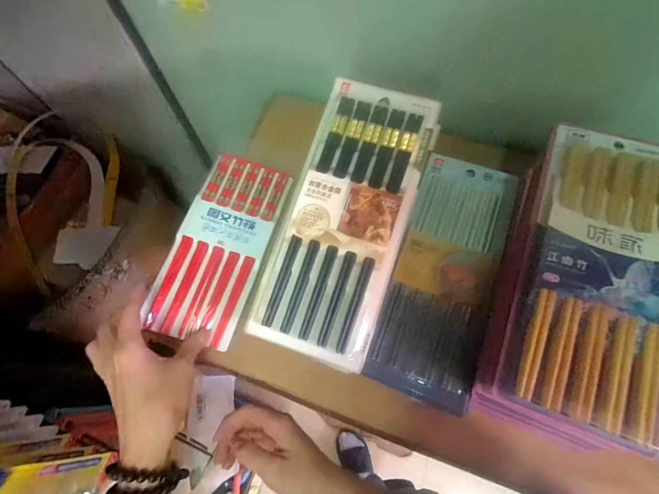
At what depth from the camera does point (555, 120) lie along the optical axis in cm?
67.5

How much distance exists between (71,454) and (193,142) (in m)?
0.597

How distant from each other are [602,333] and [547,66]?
591 millimetres

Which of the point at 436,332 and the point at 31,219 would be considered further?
the point at 31,219

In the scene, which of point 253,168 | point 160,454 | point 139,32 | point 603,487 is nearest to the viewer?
point 160,454

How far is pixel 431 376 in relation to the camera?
1.103ft

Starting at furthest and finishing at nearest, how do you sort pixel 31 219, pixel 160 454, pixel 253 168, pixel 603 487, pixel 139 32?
pixel 31 219, pixel 139 32, pixel 253 168, pixel 603 487, pixel 160 454

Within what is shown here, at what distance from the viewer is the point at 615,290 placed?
0.268 meters

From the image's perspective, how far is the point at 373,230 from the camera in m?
0.310

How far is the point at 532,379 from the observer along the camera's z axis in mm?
260

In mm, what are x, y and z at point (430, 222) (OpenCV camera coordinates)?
(119, -29, 393)

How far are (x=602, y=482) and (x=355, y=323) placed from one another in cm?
27.7

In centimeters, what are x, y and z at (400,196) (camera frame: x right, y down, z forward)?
(6.6, -4.7, 31.3)

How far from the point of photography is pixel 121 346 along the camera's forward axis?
0.994 ft

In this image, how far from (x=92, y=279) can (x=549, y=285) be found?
886mm

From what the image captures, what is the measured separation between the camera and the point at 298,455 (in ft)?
1.083

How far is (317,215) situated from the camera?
0.319m

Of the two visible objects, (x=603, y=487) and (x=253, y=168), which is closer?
(x=603, y=487)

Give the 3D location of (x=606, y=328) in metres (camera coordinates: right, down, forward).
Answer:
(0.220, 0.064, 0.265)

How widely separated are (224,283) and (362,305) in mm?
184

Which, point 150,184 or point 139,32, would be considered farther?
point 150,184

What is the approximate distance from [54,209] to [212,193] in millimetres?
652

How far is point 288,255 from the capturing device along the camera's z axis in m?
0.318
